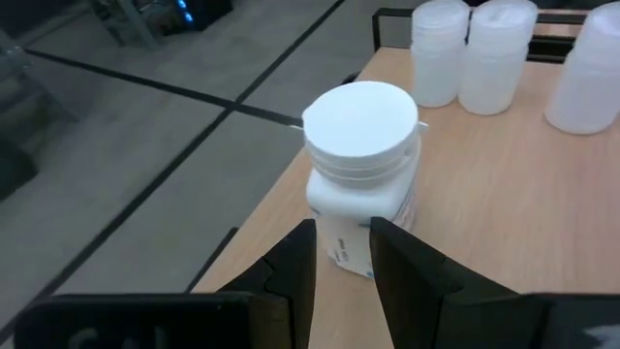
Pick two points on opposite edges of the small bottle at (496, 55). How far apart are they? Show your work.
True size ≈ 3.4 cm
Edge pixels: (467, 48), (524, 62)
Size in pixels = √((524 - 467)² + (62 - 48)²) = 59 px
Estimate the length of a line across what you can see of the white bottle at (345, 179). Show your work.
True size ≈ 3.9 cm
Edge pixels: (309, 181), (414, 177)
Size in pixels = √((414 - 309)² + (181 - 177)²) = 105 px
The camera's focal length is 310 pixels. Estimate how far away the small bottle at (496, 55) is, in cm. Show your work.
Distance = focal length · true size / size in pixels = 310 · 3.4 / 59 = 17.9 cm
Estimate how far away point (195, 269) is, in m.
1.24
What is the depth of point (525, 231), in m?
0.15
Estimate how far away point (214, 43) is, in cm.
250.5
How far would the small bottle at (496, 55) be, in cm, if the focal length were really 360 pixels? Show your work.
Distance = focal length · true size / size in pixels = 360 · 3.4 / 59 = 20.7 cm
